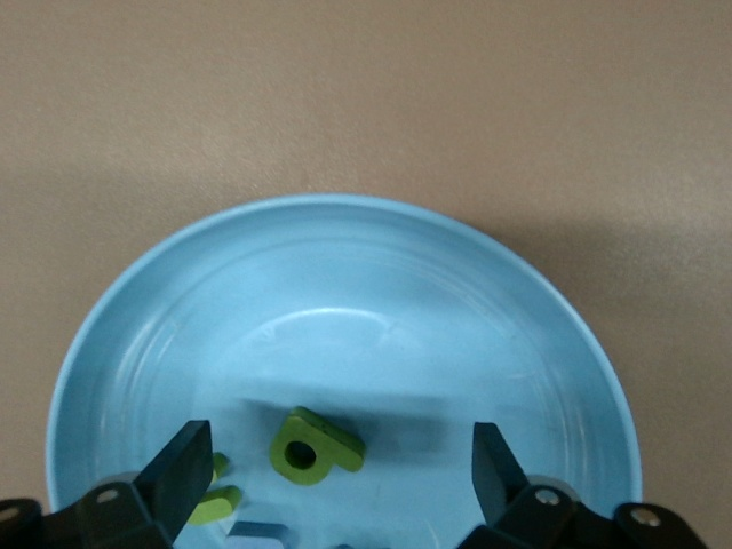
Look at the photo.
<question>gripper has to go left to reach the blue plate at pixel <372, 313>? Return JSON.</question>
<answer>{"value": false}</answer>
